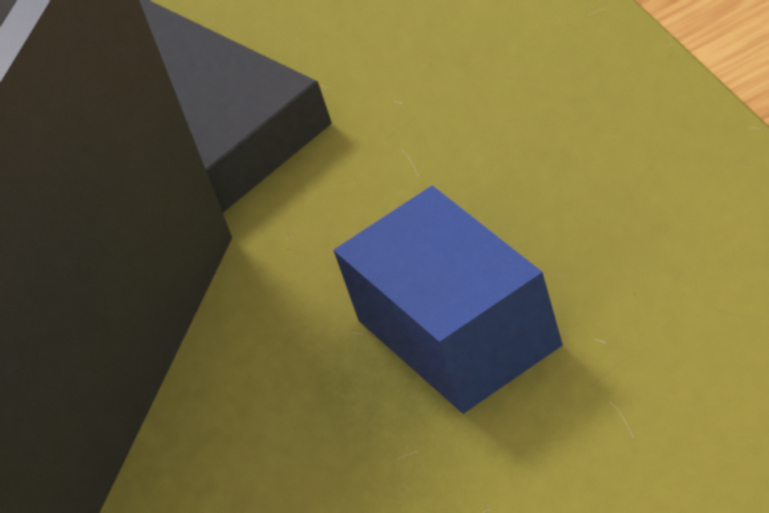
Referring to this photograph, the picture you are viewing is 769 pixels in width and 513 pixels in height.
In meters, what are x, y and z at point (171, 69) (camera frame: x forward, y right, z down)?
(1.068, -0.094, -0.083)

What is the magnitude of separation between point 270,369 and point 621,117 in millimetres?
186

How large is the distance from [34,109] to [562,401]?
0.730 ft

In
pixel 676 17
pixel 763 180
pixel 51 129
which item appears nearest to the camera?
pixel 51 129

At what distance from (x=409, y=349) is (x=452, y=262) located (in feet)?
0.124

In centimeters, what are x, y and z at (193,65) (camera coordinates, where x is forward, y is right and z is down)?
(106.6, -8.4, -8.4)

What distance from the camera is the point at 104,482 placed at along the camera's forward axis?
920 millimetres

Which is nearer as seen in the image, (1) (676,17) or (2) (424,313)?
(2) (424,313)

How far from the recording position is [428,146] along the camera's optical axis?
1027 mm

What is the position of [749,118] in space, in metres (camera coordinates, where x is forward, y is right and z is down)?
(0.990, 0.150, -0.057)

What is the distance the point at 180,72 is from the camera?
41.92 inches

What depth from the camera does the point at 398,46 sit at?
1.083m

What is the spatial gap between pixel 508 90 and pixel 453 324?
184 millimetres

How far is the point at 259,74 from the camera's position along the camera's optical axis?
1.049 metres

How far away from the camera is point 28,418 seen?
866 millimetres

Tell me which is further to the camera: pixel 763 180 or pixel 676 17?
pixel 676 17

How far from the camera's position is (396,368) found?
3.067 ft

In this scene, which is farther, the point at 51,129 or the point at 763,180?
the point at 763,180

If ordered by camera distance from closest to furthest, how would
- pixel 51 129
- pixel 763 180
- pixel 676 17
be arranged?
pixel 51 129 → pixel 763 180 → pixel 676 17

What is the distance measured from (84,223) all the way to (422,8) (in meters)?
0.259

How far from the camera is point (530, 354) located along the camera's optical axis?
914mm

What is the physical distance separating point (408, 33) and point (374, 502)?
0.911 ft

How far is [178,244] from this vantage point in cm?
96.9
